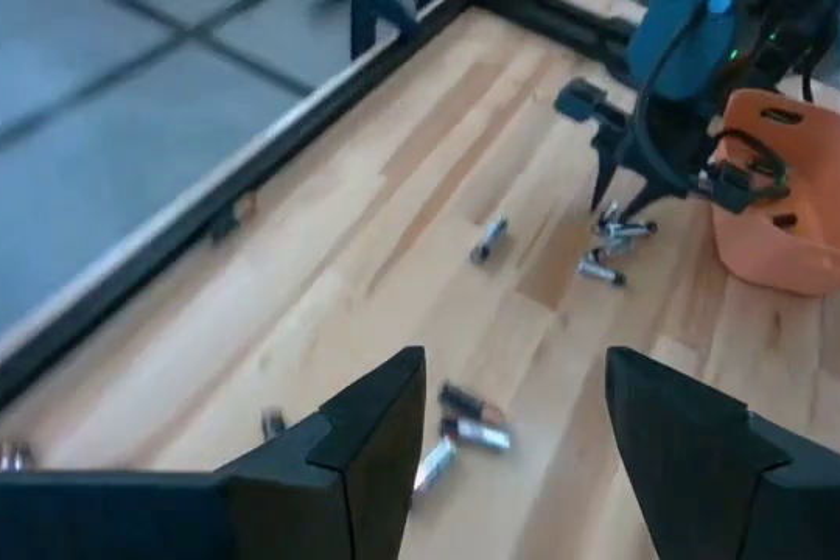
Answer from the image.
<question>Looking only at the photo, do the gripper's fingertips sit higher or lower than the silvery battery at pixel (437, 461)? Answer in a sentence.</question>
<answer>The gripper's fingertips are higher in the photo.</answer>
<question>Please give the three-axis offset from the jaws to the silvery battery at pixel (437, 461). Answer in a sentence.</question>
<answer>In the end effector's own frame, reaching the silvery battery at pixel (437, 461) takes a move of 3.7cm to the left, 16.9cm down and 17.7cm forward.</answer>
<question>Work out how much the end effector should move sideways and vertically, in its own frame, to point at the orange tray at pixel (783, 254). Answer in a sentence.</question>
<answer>To line the gripper up with the orange tray at pixel (783, 254) in its own frame, it should move 25.1cm to the right and 6.7cm down.</answer>
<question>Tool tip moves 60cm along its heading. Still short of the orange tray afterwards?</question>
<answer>no</answer>
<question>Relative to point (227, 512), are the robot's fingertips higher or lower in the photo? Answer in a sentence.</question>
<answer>In the photo, the robot's fingertips appear higher than point (227, 512).</answer>
